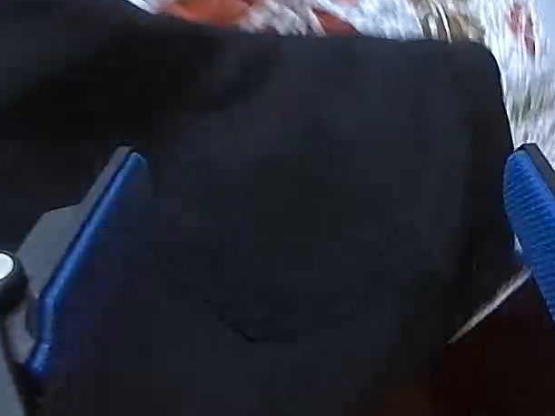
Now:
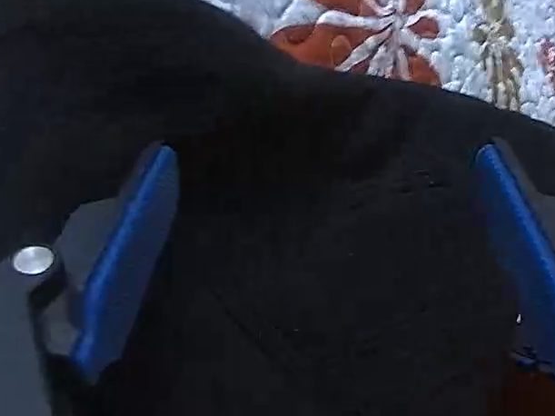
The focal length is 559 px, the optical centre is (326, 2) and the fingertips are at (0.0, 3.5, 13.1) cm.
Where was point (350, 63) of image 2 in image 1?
[253, 23]
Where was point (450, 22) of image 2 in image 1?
out of view
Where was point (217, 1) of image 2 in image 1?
out of view
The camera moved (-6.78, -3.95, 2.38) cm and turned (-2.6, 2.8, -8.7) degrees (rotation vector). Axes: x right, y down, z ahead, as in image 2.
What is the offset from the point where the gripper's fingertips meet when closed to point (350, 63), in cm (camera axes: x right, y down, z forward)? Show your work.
Same point in image 1: (253, 23)
Lens distortion: small
Without the rotation = (253, 23) rotated by (2.6, -2.8, 8.7) degrees = (225, -16)
Parallax in x = 225 - 350 = -125 px
Pixels from centre = 225 - 326 = -101 px
Depth = (focal length * move right - pixels from centre * move ahead) / parallax = (559 * (-6.78) - (-101) * 2.38) / (-125) = (-3790.02 - (-240.38)) / (-125) = -3549.64 / (-125) = 28.4 cm
Right of the camera = (x - centre x) * depth / focal length = (350 - 326) * 28.4 / 559 = 1.2 cm
Down from the camera = (y - centre y) * depth / focal length = (63 - 2) * 28.4 / 559 = 3.1 cm
Offset = (right, down, depth) - fingertips = (1.2, 3.1, 28.4) - (0.0, 3.5, 13.1) = (1.2, -0.4, 15.3) cm
If I closed now, would that point be between the fingertips? no
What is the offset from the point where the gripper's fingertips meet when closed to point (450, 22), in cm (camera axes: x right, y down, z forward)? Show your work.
Same point in image 1: out of view, so can't triangulate
Estimated depth ~ 38.3 cm
Right of the camera ~ 8.7 cm
Down from the camera ~ 1.4 cm
Offset = (right, down, depth) - fingertips = (8.7, 1.4, 38.3) - (0.0, 3.5, 13.1) = (8.7, -2.1, 25.2) cm
If I closed now, would that point be between the fingertips? no
